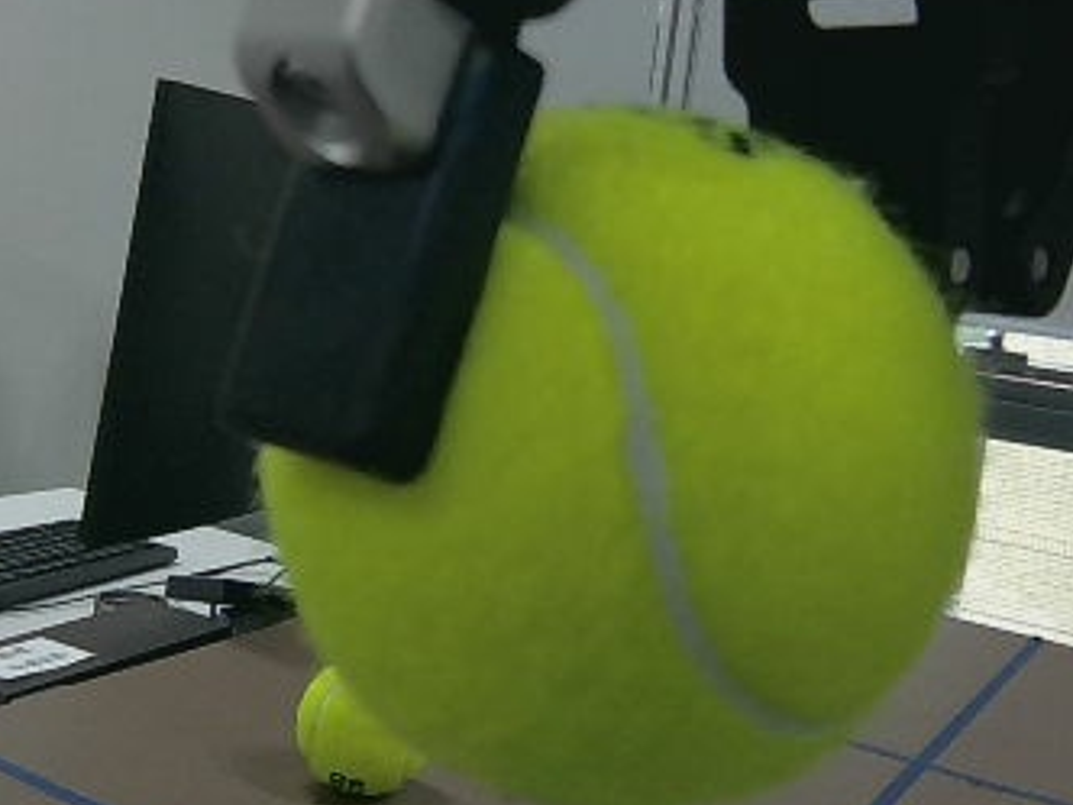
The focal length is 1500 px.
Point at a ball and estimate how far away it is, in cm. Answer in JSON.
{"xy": [677, 538], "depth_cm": 12.2}
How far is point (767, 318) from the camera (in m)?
0.126
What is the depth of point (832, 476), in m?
0.124
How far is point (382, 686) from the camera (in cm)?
13.6
